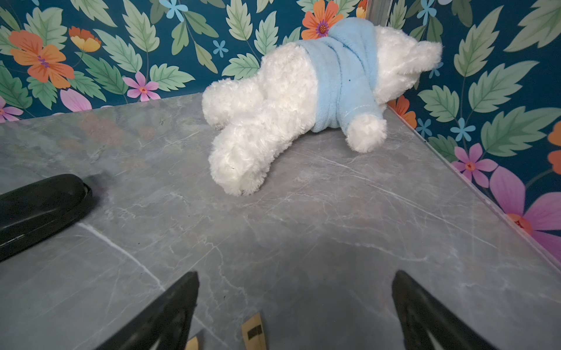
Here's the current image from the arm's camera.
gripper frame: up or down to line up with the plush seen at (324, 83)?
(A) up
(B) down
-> A
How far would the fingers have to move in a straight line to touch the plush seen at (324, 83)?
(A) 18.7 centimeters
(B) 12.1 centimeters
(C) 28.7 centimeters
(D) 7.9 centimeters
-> A
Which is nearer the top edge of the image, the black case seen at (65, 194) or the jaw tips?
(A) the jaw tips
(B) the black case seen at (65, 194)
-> B
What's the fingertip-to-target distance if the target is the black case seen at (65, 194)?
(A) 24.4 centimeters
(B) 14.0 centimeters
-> A
